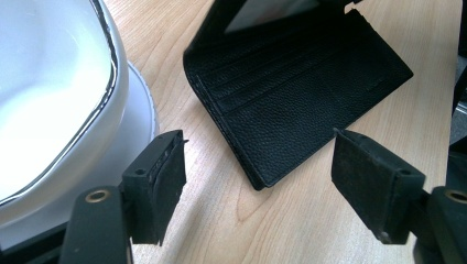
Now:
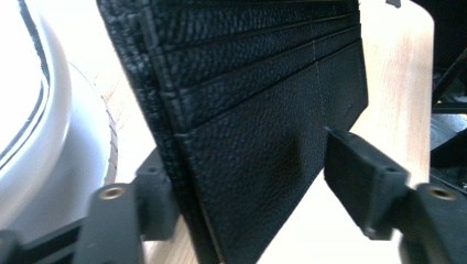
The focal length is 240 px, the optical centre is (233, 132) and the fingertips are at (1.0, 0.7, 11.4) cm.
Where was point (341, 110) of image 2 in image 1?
[361, 89]
